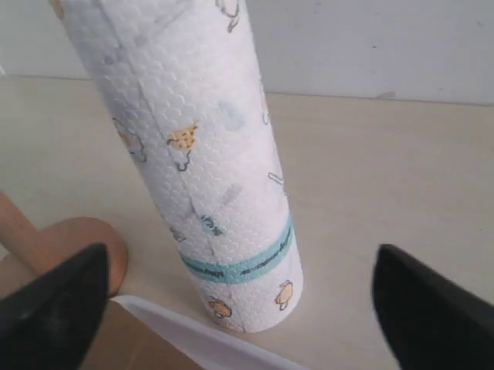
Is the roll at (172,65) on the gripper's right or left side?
Left.
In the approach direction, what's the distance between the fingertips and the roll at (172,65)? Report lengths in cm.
5.5 centimeters.
